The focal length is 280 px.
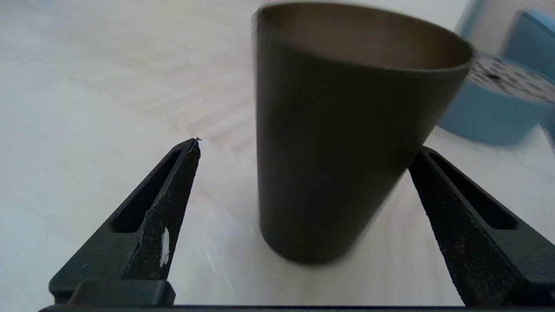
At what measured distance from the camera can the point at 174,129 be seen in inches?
9.60

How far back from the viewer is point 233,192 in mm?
196

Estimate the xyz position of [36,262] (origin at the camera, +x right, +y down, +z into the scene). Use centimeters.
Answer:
(-12.1, 5.3, 14.3)

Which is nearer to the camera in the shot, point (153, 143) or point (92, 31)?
point (153, 143)

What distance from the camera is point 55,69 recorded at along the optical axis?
0.303 meters

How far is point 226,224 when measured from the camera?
17.4 cm

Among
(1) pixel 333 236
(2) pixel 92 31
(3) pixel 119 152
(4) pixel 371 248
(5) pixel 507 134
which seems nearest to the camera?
(1) pixel 333 236

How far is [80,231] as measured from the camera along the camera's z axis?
0.159m

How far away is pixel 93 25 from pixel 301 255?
1.520ft

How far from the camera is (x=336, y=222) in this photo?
128 mm

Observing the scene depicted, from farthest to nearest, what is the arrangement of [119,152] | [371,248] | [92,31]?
[92,31]
[119,152]
[371,248]

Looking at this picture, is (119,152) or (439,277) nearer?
(439,277)

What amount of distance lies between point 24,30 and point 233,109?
1.067ft

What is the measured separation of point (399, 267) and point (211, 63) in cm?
31.1

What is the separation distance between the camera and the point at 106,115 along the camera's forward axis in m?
0.247

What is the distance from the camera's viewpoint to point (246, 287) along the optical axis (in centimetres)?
14.6

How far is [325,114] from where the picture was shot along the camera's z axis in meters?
0.093

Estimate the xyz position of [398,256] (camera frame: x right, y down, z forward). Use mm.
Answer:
(74, 59, 171)

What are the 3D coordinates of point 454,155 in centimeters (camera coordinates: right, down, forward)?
(16.6, -0.3, 26.3)

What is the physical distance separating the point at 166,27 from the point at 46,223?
37.6 cm

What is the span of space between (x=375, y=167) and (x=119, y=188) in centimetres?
16.4

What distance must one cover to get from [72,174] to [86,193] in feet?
0.074

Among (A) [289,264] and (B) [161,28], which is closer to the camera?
(A) [289,264]
